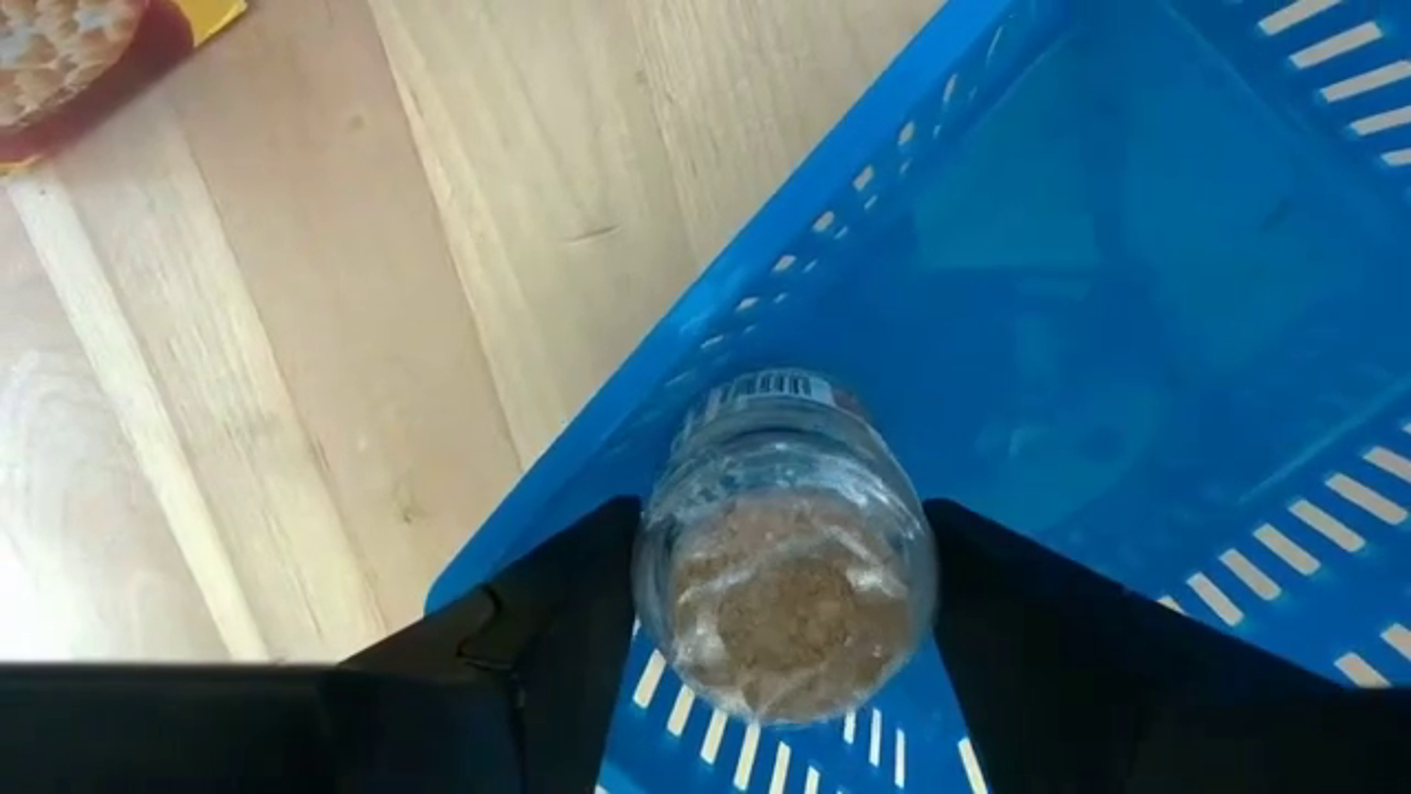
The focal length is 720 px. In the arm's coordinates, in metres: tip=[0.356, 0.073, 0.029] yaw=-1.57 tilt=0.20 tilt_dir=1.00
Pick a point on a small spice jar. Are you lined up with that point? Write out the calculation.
Small spice jar: pixel (785, 550)
Going straight down, the gripper lands at: (778, 529)
Offset right in the picture: about 0.002 m
Offset up in the picture: about 0.010 m, ignoring height (the point only appears below the landing spot because of the viewpoint)
Picture right, in the arm's axes = (cos(yaw), sin(yaw)) = (cos(-1.57), sin(-1.57)) = (0.001, -1.000)
Picture up, in the arm's axes = (-sin(yaw), cos(yaw)) = (1.000, 0.001)
Move = offset right * picture right + offset up * picture up = 0.002 * (0.001, -1.000) + 0.010 * (1.000, 0.001) = (0.010, -0.002) m
Target = tip + move = (0.356, 0.073) + (0.010, -0.002) = (0.366, 0.071) m
Distance to move = sqrt(0.010^2 + (-0.002)^2) = 0.010 m
Lined up (within 0.02 m)? 0.010 < 0.02, so yes
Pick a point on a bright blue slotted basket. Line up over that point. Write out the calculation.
Bright blue slotted basket: pixel (1081, 243)
Going straight down, the gripper lands at: (778, 529)
Offset right in the picture: about 0.048 m
Offset up in the picture: about 0.042 m
Picture right, in the arm's axes = (cos(yaw), sin(yaw)) = (cos(-1.57), sin(-1.57)) = (0.001, -1.000)
Picture up, in the arm's axes = (-sin(yaw), cos(yaw)) = (1.000, 0.001)
Move = offset right * picture right + offset up * picture up = 0.048 * (0.001, -1.000) + 0.042 * (1.000, 0.001) = (0.042, -0.048) m
Target = tip + move = (0.356, 0.073) + (0.042, -0.048) = (0.398, 0.025) m
Distance to move = sqrt(0.042^2 + (-0.048)^2) = 0.064 m
Lined up before the move (within 0.02 m)? 0.064 >= 0.02, so no
